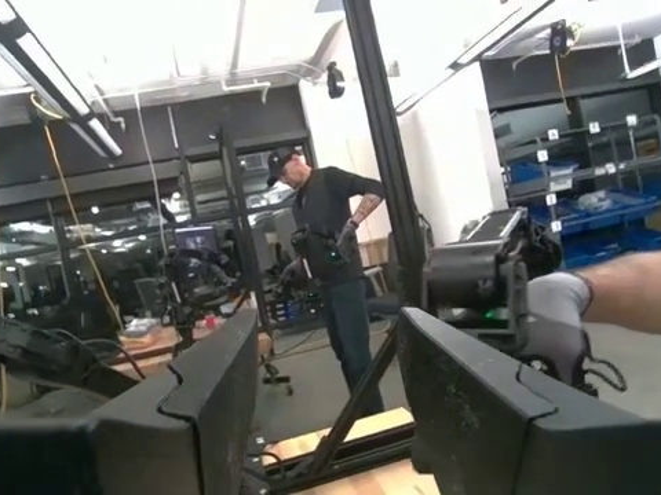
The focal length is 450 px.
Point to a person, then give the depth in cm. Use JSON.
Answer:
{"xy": [332, 261], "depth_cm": 225.6}

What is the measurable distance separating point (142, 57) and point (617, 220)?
492.6 centimetres

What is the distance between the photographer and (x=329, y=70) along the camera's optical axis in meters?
4.81

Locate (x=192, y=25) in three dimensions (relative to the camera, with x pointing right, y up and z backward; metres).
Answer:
(-1.135, 1.821, -3.567)

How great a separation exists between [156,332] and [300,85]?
142.16 inches

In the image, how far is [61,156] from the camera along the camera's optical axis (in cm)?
420.2

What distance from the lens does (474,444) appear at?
0.07m

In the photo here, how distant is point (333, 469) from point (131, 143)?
14.848 feet

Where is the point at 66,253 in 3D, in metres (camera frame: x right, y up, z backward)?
(-2.567, -0.060, -4.126)

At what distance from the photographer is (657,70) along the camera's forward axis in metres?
5.57

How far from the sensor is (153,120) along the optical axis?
14.942 ft

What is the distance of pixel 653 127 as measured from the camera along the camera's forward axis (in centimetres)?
521.4

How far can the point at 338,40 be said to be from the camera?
449.2 centimetres

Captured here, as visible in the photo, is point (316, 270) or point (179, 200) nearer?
point (316, 270)

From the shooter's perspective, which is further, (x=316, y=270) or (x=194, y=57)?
(x=194, y=57)

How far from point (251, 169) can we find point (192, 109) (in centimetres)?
90.9

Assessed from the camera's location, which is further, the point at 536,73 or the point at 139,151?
the point at 536,73

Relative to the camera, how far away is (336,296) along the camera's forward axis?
2.25 metres
